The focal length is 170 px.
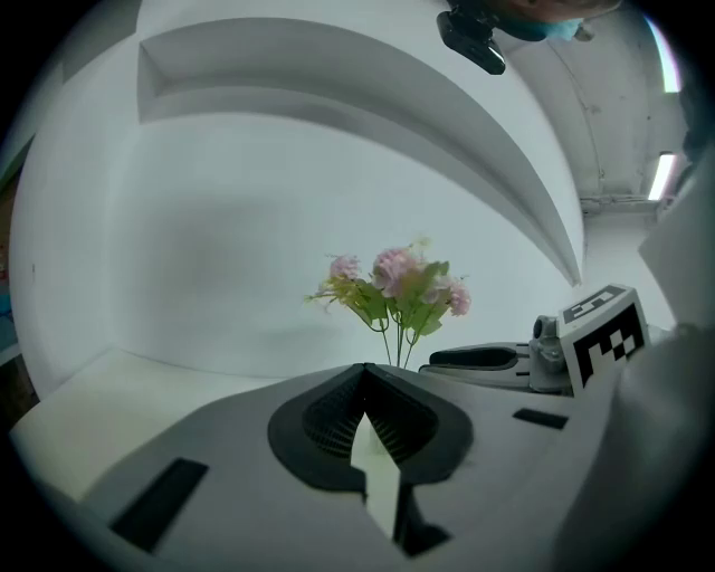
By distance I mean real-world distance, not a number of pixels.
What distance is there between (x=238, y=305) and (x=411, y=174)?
1.523 ft

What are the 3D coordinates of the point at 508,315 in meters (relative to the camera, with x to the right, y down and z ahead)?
(0.691, 0.142, 0.624)

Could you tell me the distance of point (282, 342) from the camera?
0.916 feet

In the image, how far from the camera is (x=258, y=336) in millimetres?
264

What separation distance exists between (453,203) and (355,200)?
0.300 meters

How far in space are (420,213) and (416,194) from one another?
4.8cm

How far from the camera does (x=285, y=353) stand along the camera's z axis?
0.283m

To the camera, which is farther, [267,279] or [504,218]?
[504,218]

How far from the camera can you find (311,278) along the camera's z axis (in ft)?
0.972

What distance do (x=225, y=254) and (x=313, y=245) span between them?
6.15 inches

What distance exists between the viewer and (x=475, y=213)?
465 mm

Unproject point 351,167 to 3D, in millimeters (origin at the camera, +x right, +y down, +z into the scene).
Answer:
(-17, -243, 306)

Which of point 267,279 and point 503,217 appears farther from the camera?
point 503,217

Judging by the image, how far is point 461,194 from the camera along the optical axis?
0.432 meters

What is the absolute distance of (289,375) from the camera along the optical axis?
28.9 centimetres

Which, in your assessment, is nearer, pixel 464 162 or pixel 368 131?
pixel 368 131

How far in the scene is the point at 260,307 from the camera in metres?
0.265
